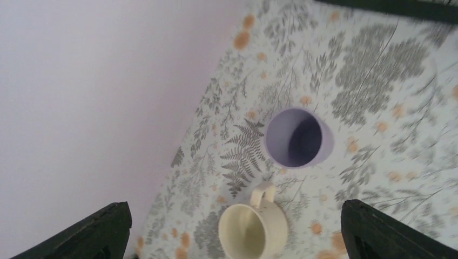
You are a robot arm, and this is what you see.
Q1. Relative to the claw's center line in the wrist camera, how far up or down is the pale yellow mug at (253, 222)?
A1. down: 26.0 cm

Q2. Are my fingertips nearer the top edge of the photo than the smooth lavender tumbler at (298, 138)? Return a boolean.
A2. false

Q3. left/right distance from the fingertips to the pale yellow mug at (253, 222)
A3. right: 3.8 cm

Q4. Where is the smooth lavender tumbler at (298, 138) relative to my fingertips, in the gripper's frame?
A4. right: 10.4 cm / down: 10.1 cm / forward: 26.1 cm

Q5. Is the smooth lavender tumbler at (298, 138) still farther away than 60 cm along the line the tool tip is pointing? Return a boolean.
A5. false

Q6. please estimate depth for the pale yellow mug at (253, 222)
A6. approx. 42.2 cm

